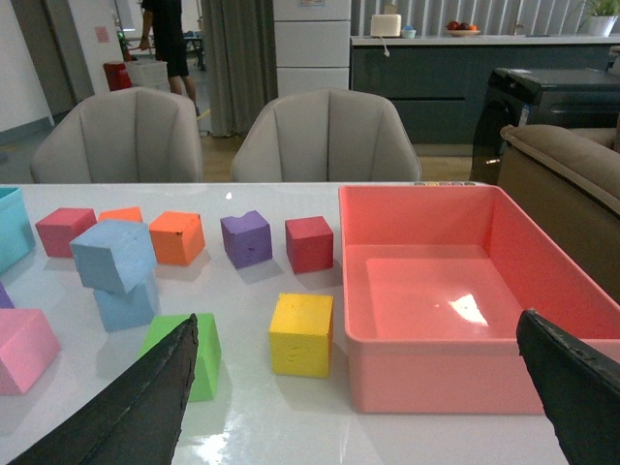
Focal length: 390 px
where is the yellow cube located at x=301, y=334 relative to the pink bin located at x=427, y=355 in camera left/right, up/down, forward/back terms? (Unit: centimetres) Use signs: + is right and up and forward. Answer: [-10.3, 0.1, 6.3]
Can you tell me if the yellow cube located at x=301, y=334 is narrow enough for a gripper that opens to 3 centimeters? (Y/N) Answer: N.
